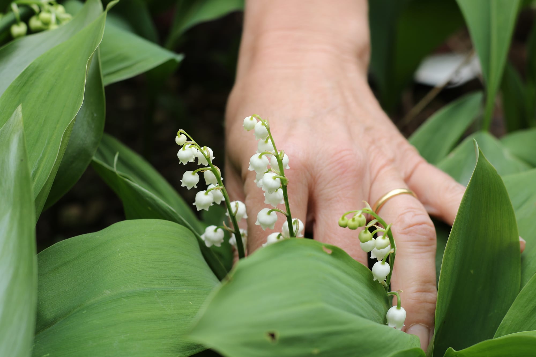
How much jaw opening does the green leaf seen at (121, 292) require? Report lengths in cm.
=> Approx. 6.8 cm
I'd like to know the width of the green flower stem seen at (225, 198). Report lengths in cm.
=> Approx. 0.2 cm
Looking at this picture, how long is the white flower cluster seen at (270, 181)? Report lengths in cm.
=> Approx. 4.8 cm
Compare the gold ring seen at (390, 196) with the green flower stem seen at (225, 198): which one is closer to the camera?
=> The green flower stem
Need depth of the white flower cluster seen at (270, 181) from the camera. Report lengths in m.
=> Approx. 0.213 m
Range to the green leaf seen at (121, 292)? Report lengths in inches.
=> Approx. 8.7 in
